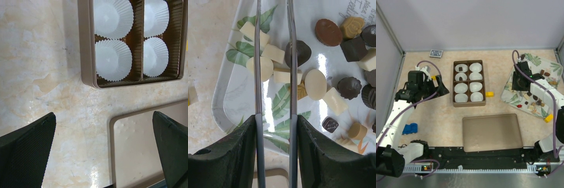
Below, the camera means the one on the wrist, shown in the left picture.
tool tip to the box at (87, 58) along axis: 13.9 cm
